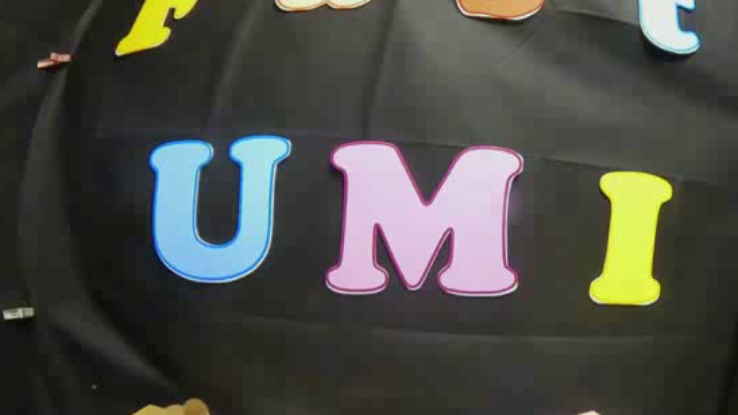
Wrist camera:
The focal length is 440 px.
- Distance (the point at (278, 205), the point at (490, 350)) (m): 0.525
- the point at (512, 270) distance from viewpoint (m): 0.797
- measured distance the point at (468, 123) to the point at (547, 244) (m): 0.312
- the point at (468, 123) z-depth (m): 0.832
